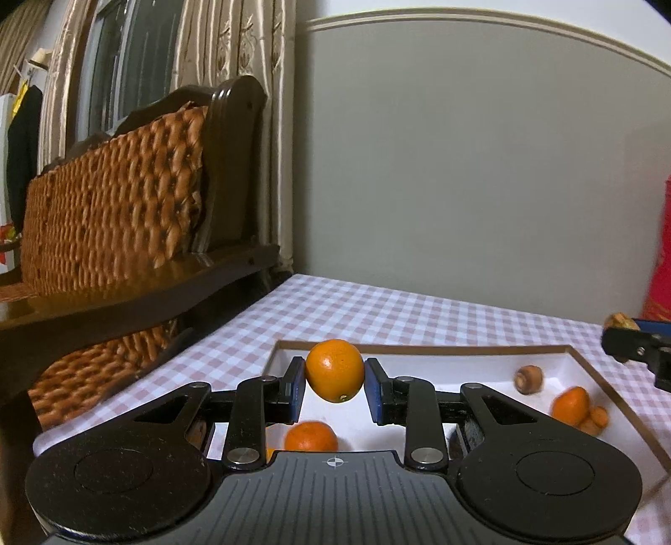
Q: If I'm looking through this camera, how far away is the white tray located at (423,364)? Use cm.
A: Around 29.2 cm.
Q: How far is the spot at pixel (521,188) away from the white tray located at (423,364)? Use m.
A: Around 0.379 m.
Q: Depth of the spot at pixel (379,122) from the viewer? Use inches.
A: Around 20.4 in.
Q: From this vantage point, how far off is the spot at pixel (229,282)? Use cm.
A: Around 46.9 cm.
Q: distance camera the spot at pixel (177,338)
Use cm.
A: Around 48.3 cm.
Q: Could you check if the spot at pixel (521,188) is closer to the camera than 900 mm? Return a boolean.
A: True
